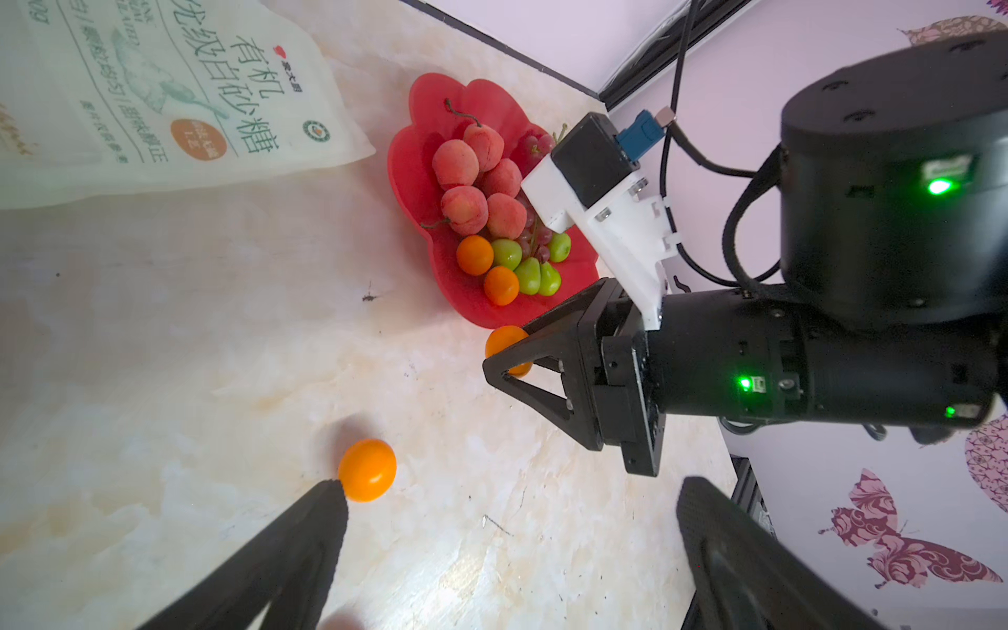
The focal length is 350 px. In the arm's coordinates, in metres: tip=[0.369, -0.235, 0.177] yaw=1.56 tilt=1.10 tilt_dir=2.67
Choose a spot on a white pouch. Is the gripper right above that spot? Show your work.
White pouch: pixel (155, 95)
Where the gripper would land: (320, 495)
Gap right in the picture ≈ -0.132 m
Gap up in the picture ≈ 0.190 m
Picture right, in the arm's axes = (cos(yaw), sin(yaw)) = (cos(1.56), sin(1.56)) = (0.011, 1.000)
Picture up, in the arm's axes = (-sin(yaw), cos(yaw)) = (-1.000, 0.011)
Move = gap right × picture right + gap up × picture up = -0.132 × (0.011, 1.000) + 0.190 × (-1.000, 0.011) = (-0.191, -0.130) m
New position = tip + move = (0.369, -0.235) + (-0.191, -0.130) = (0.178, -0.365) m
Distance to move = √((-0.191)² + (-0.130)²) = 0.231 m
Lined up (within 0.02 m)? 0.231 ≥ 0.02, so no
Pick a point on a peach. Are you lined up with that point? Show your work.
Peach: pixel (457, 165)
Where the gripper would land: (320, 495)
Gap right in the picture ≈ 0.046 m
Gap up in the picture ≈ 0.237 m
Picture right, in the arm's axes = (cos(yaw), sin(yaw)) = (cos(1.56), sin(1.56)) = (0.011, 1.000)
Picture up, in the arm's axes = (-sin(yaw), cos(yaw)) = (-1.000, 0.011)
Move = gap right × picture right + gap up × picture up = 0.046 × (0.011, 1.000) + 0.237 × (-1.000, 0.011) = (-0.236, 0.049) m
New position = tip + move = (0.369, -0.235) + (-0.236, 0.049) = (0.133, -0.186) m
Distance to move = √((-0.236)² + 0.049²) = 0.241 m
Lined up (within 0.02 m)? 0.241 ≥ 0.02, so no
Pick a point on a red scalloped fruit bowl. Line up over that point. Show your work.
Red scalloped fruit bowl: pixel (481, 99)
Where the gripper would land: (320, 495)
Gap right in the picture ≈ 0.061 m
Gap up in the picture ≈ 0.317 m
Picture right, in the arm's axes = (cos(yaw), sin(yaw)) = (cos(1.56), sin(1.56)) = (0.011, 1.000)
Picture up, in the arm's axes = (-sin(yaw), cos(yaw)) = (-1.000, 0.011)
Move = gap right × picture right + gap up × picture up = 0.061 × (0.011, 1.000) + 0.317 × (-1.000, 0.011) = (-0.316, 0.064) m
New position = tip + move = (0.369, -0.235) + (-0.316, 0.064) = (0.053, -0.171) m
Distance to move = √((-0.316)² + 0.064²) = 0.322 m
Already lined up (within 0.02 m)? 0.322 ≥ 0.02, so no
